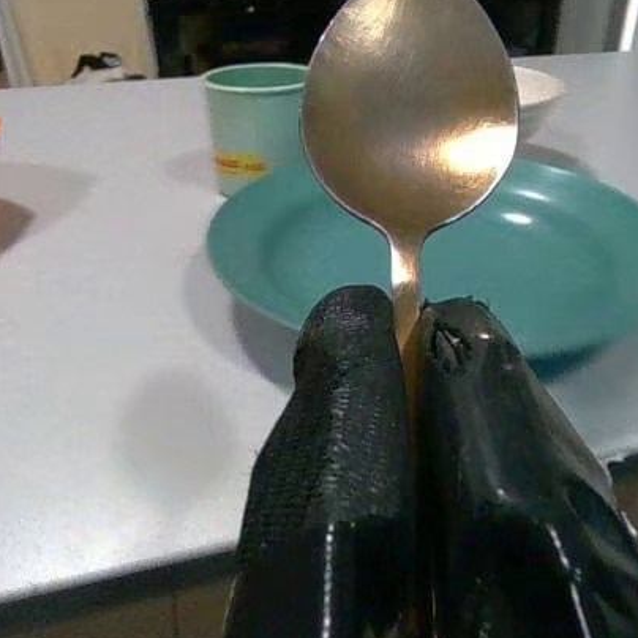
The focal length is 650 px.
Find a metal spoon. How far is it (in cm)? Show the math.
Location: (408, 101)
Edges: (301, 119), (484, 201)
Apparent span = √((484 - 301)² + (201 - 119)²) = 201 px
Real span ≈ 3.8 cm
Depth = focal length × real span / apparent span = 650 × 3.8 / 201 = 12.3 cm
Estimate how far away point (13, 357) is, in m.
0.289
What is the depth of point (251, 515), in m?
0.063
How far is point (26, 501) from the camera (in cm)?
21.8
